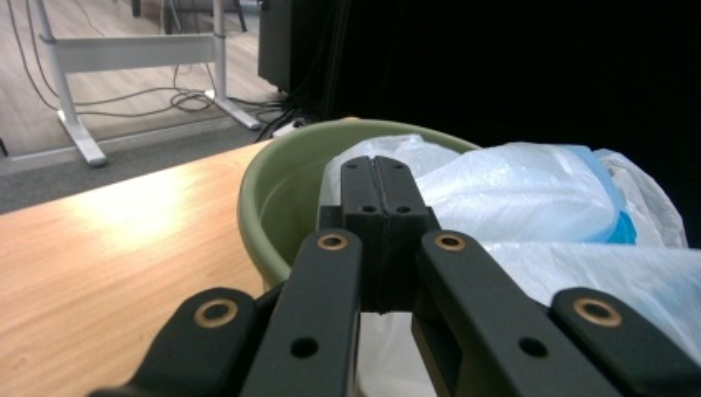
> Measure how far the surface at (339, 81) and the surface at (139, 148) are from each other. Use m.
Around 0.97 m.
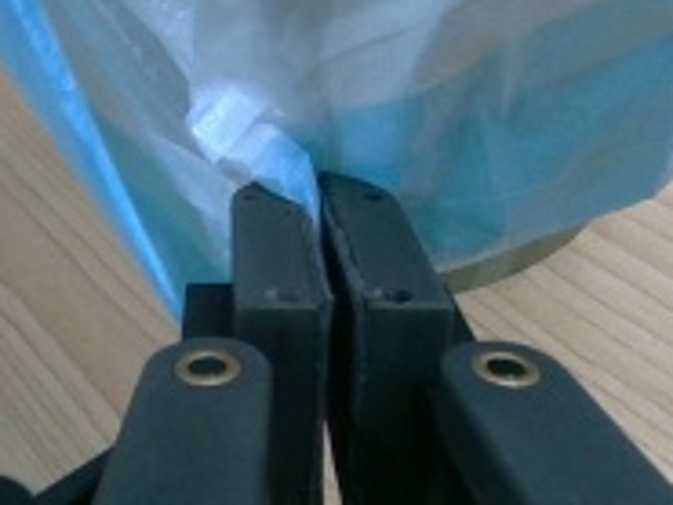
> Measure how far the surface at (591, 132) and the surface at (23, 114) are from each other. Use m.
Around 0.19 m.
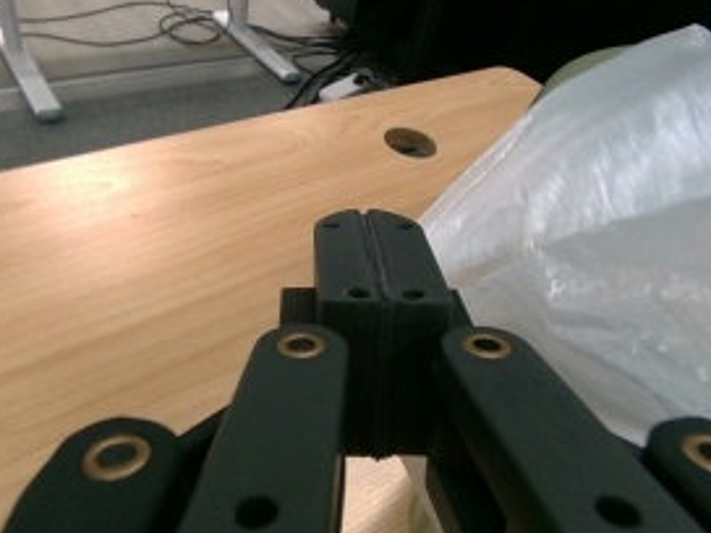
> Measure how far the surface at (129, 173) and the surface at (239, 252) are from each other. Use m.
Around 0.11 m.
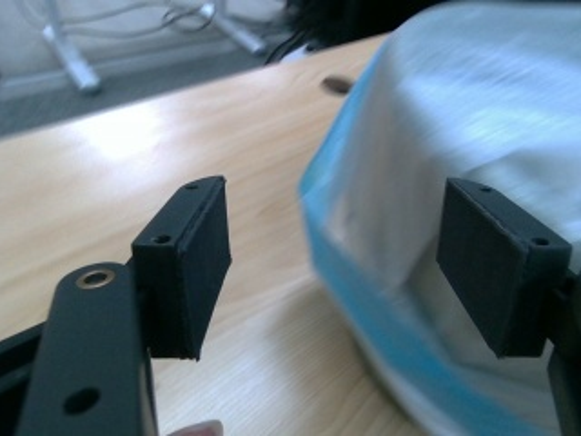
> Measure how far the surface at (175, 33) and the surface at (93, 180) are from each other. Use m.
Around 1.78 m.
